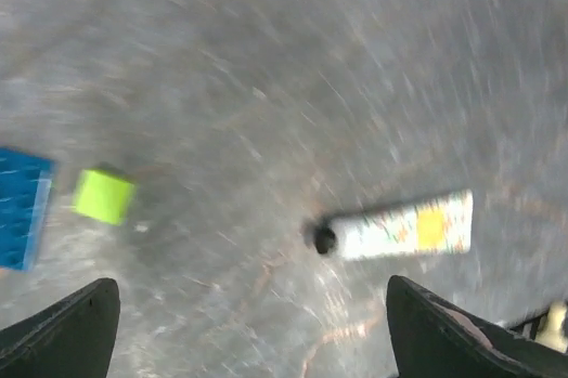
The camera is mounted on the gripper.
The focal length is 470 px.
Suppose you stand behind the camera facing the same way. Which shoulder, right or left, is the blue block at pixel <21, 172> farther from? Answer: right
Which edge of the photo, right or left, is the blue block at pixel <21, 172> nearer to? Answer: left
